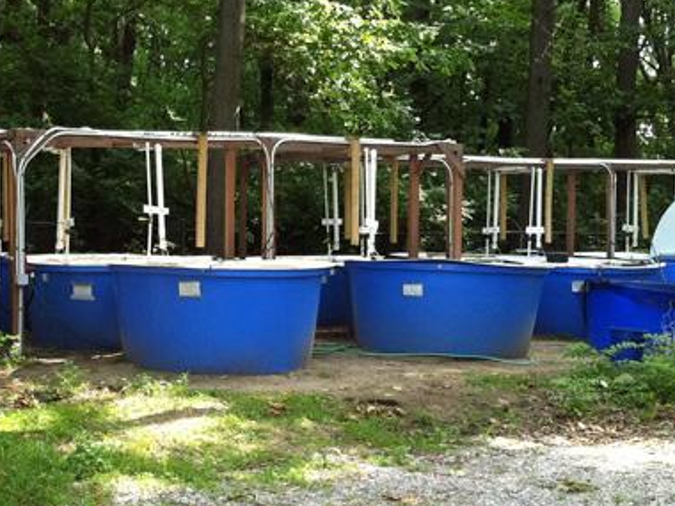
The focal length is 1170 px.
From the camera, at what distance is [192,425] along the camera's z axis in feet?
27.8

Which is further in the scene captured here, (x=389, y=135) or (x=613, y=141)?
(x=613, y=141)

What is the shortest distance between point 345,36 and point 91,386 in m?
9.07

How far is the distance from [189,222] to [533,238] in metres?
5.45

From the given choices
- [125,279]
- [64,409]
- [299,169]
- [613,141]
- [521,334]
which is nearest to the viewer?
[64,409]

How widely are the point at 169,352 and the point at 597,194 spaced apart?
1734 centimetres

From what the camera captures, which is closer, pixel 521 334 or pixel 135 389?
pixel 135 389

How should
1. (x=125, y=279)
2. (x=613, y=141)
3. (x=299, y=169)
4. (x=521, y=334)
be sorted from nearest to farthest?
(x=125, y=279)
(x=521, y=334)
(x=299, y=169)
(x=613, y=141)

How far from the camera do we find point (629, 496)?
6.95 meters

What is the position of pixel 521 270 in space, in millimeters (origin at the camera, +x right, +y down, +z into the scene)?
(1922, 195, 12731)

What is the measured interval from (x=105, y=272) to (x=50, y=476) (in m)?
5.77

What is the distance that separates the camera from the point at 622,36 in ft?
81.8

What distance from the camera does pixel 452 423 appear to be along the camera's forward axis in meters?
9.24

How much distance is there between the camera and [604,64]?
2677 cm

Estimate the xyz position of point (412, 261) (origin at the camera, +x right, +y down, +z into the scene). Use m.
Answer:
(0.79, 0.10, 12.71)

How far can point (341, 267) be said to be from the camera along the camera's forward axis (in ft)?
46.3

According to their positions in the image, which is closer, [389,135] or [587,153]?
[389,135]

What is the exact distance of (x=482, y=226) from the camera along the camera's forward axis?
879 inches

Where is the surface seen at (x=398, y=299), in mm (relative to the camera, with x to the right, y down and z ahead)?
(645, 499, 12730)

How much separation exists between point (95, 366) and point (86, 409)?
241 cm

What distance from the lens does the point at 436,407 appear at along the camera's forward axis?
9.78m

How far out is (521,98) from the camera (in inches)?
1042

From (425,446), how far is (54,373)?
3.91m
